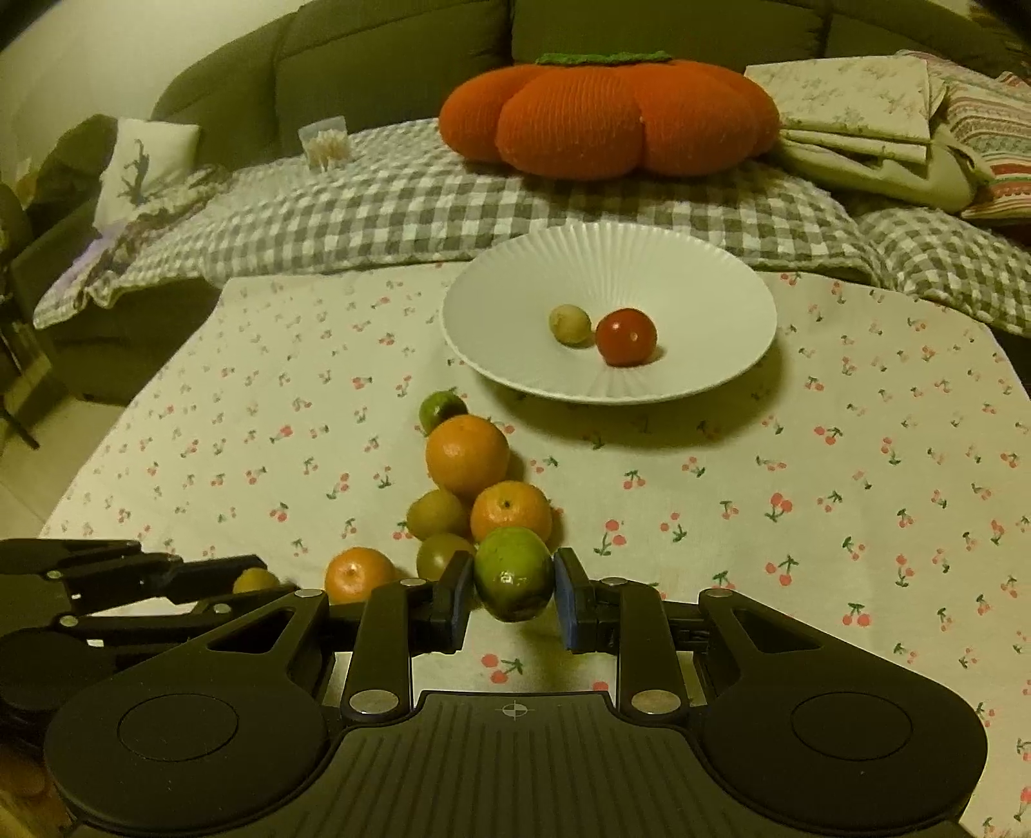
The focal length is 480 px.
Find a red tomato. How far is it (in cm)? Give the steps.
Position in the image: (624, 336)
Opposite edges: (595, 339), (656, 335)
Size in the image = sqrt((656 - 595)^2 + (339 - 335)^2) = 61 px
Actual size: about 3.6 cm
Distance from the camera = focal length * actual size / size in the image = 480 * 3.6 / 61 = 28.3 cm
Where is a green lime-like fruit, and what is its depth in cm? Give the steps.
Position in the image: (438, 405)
Opposite edges: (419, 420), (459, 397)
Size in the image = sqrt((459 - 419)^2 + (420 - 397)^2) = 46 px
Actual size: about 2.5 cm
Distance from the camera = focal length * actual size / size in the image = 480 * 2.5 / 46 = 26.1 cm
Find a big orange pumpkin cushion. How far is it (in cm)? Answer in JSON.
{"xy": [671, 117], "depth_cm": 30.9}
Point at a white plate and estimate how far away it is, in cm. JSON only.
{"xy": [710, 307], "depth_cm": 29.2}
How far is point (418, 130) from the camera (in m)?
0.680
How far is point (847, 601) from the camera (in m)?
0.169
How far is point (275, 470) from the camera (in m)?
0.275
